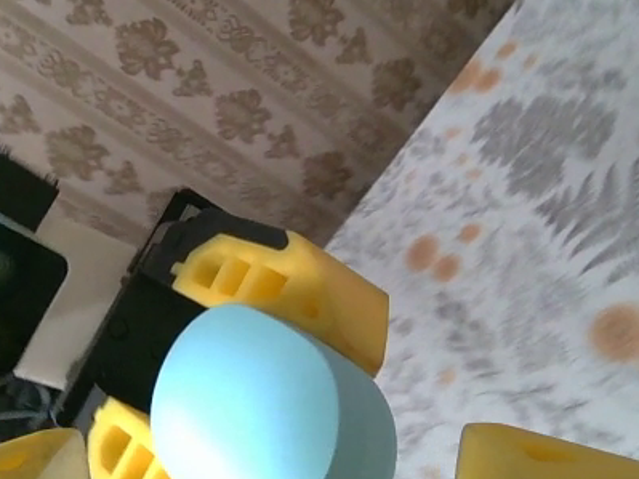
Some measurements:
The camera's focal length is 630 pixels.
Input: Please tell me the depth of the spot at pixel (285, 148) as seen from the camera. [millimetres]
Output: 768
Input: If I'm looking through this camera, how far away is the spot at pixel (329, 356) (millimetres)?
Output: 122
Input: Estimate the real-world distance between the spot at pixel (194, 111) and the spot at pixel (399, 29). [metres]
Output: 0.265
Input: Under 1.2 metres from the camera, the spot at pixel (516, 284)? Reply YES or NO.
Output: YES
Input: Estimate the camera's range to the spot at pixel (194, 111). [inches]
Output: 28.0
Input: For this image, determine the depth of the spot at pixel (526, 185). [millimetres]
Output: 564
